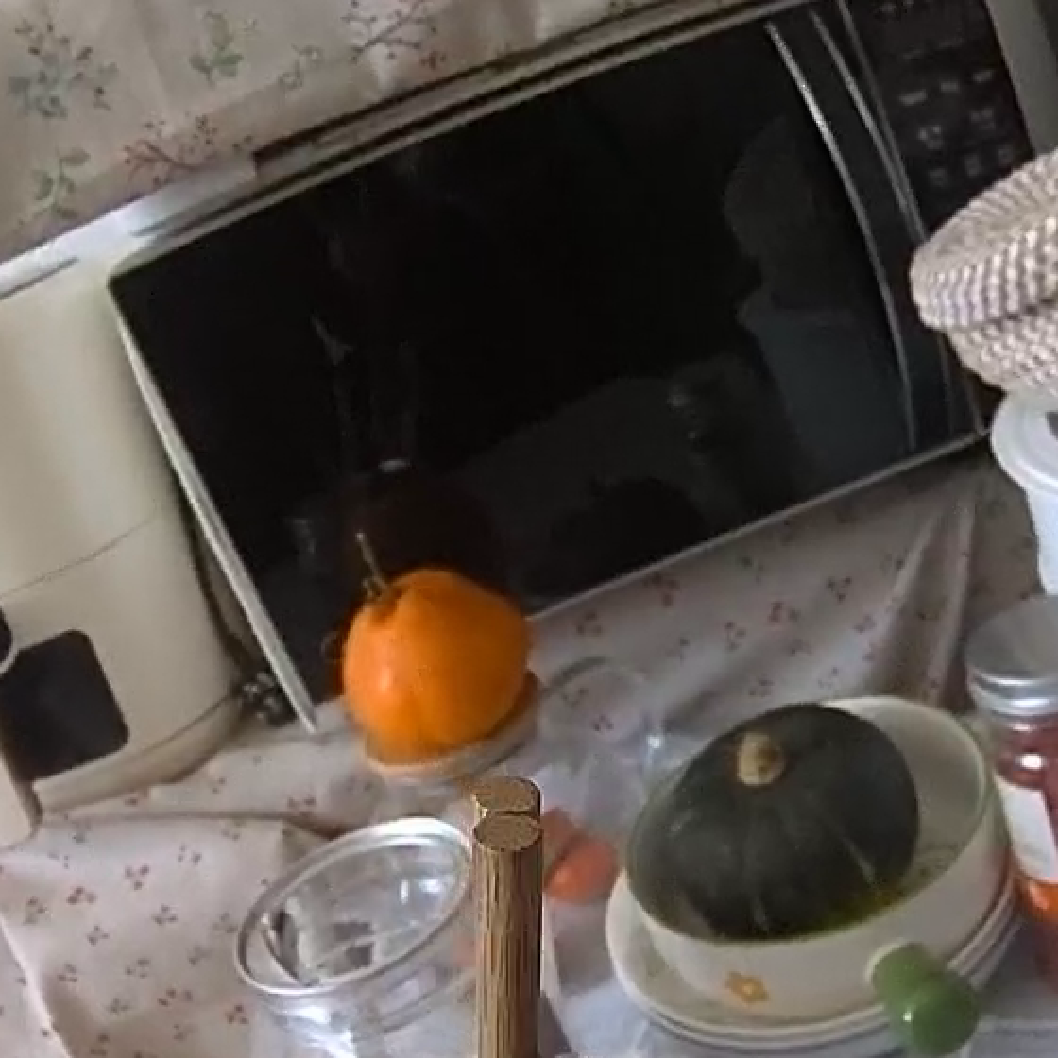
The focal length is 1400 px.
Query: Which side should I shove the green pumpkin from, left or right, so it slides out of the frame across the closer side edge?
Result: Left
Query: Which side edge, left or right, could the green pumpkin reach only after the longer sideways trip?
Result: Left
